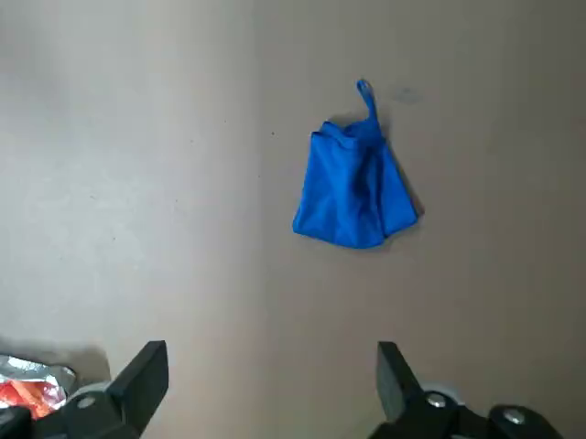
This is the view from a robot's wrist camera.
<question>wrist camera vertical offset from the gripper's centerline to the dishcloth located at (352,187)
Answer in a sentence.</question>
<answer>According to the wrist camera, the dishcloth located at (352,187) sits relative to the claw's center line at 6.3 cm up.</answer>
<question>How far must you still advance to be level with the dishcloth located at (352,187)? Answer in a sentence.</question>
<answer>Ignoring sideways offset, the dishcloth located at (352,187) is ahead of the fingertips along the gripper's axis by 27.9 cm.</answer>
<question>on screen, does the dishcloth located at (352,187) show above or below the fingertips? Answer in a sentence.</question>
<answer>The dishcloth located at (352,187) appears above the fingertips in the camera image.</answer>
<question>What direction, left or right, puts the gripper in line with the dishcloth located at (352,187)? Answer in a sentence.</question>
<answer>Aligning the TCP with the dishcloth located at (352,187) requires a shift to the right.</answer>
